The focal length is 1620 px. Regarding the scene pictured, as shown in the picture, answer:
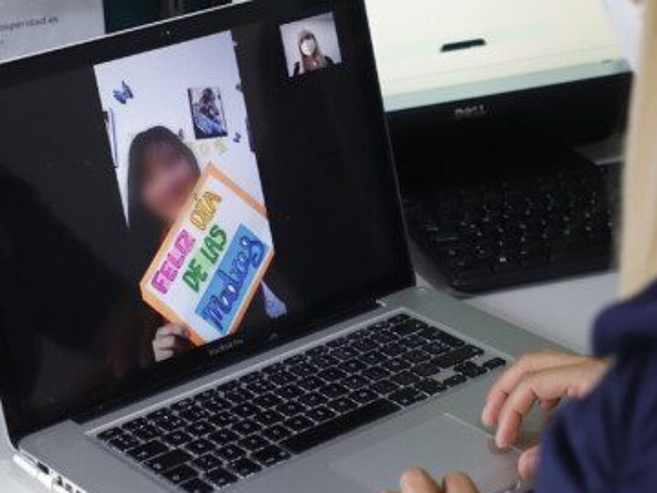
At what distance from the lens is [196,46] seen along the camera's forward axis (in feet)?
3.68

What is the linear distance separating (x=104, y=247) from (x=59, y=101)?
10cm

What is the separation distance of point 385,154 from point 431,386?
0.68ft

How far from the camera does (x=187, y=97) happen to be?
1116 millimetres

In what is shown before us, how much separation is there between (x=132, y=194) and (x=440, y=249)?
0.97 feet

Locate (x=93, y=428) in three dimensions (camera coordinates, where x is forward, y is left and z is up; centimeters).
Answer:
(105, 15, -12)

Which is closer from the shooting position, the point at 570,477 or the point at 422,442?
the point at 570,477

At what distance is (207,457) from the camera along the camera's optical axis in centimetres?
101

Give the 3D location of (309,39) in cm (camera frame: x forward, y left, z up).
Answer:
(118, 1, 15)

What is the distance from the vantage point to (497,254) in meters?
1.28

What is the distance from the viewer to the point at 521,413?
1.03 m

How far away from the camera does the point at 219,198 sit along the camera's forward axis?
1132 mm

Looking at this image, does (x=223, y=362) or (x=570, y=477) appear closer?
(x=570, y=477)

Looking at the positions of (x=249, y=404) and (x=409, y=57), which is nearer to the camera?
(x=249, y=404)

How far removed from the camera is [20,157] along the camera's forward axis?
1.04m

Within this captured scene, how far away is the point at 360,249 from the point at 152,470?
0.28 meters

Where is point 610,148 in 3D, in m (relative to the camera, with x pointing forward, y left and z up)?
(1.53, -0.27, 0.09)

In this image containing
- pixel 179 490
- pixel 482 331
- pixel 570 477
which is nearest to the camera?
pixel 570 477

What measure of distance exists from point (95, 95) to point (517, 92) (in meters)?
0.44

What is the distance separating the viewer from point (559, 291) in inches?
49.9

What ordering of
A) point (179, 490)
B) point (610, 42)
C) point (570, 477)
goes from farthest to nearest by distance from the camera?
point (610, 42) → point (179, 490) → point (570, 477)

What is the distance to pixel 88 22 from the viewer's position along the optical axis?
4.39 ft

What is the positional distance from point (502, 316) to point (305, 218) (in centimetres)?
17
